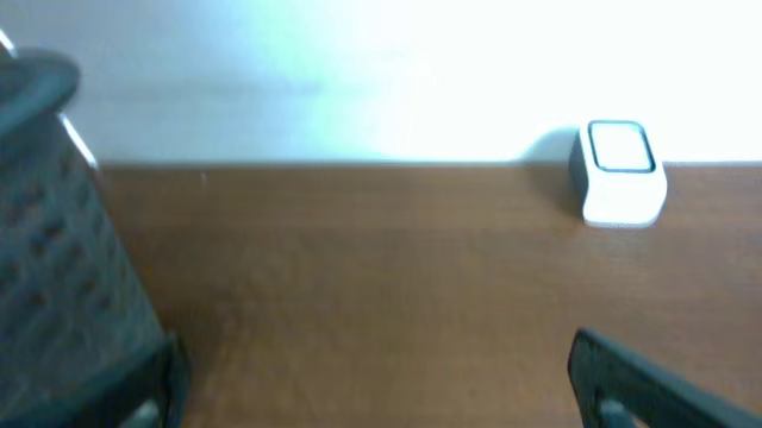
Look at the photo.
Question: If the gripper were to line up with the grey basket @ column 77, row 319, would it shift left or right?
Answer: left

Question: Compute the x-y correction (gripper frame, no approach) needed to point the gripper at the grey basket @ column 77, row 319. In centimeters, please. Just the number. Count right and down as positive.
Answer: -19.4, 9.5

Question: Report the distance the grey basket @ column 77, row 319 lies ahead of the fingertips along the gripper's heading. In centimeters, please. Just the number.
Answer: 11.8

